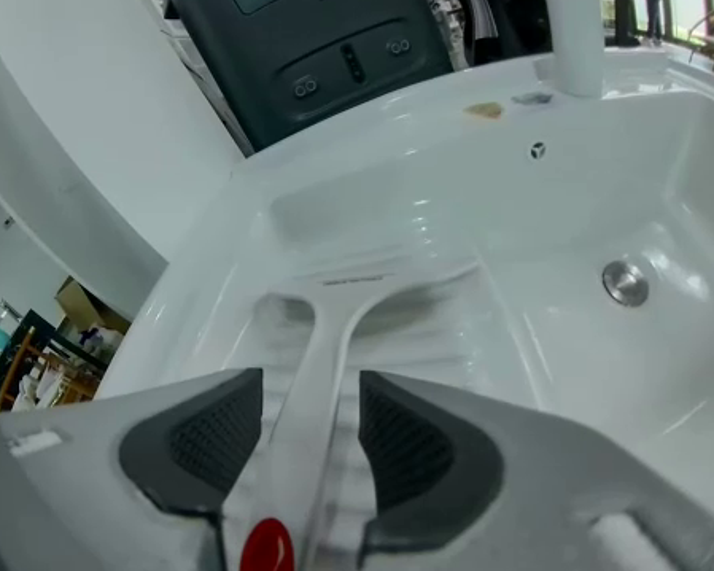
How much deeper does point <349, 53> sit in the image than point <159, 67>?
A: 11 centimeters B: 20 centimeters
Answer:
B
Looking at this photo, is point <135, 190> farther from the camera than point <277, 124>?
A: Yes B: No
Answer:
B
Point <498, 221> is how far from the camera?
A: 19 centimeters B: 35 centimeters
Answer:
A
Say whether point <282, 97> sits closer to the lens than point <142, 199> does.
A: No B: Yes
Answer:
A
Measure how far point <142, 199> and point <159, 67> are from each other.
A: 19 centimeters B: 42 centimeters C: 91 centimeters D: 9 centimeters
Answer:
A
